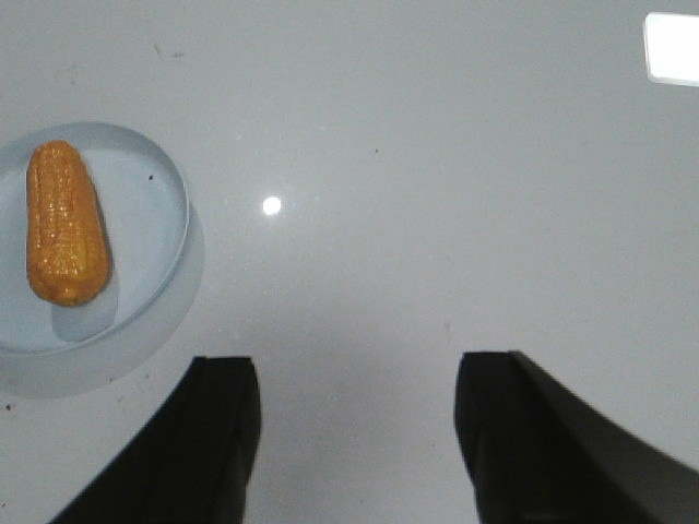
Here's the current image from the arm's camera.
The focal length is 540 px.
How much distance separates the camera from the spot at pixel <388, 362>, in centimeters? 35.4 centimeters.
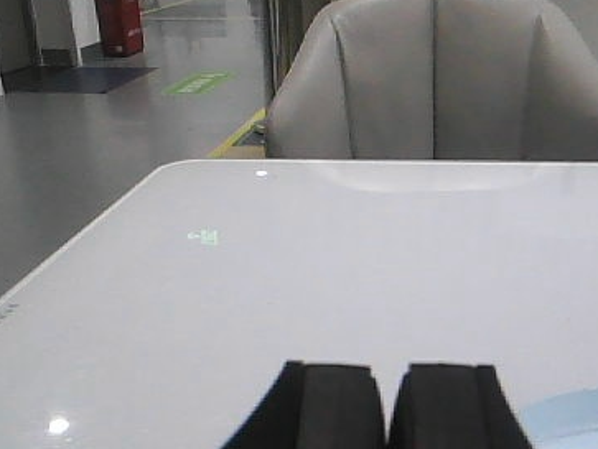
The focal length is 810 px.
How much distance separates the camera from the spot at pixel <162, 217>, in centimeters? 76.1 centimeters.
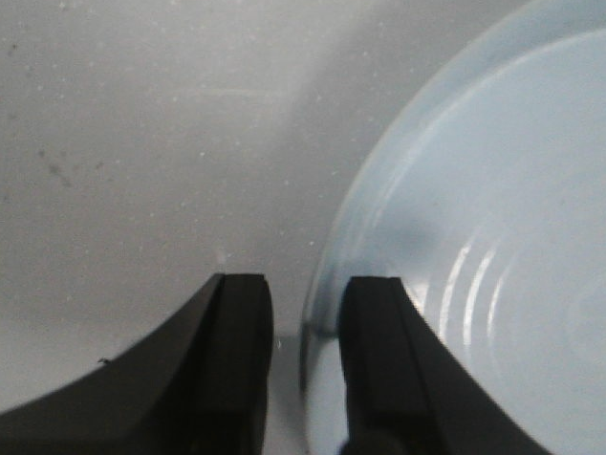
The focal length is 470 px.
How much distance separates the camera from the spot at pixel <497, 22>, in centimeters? 11.5 centimeters.
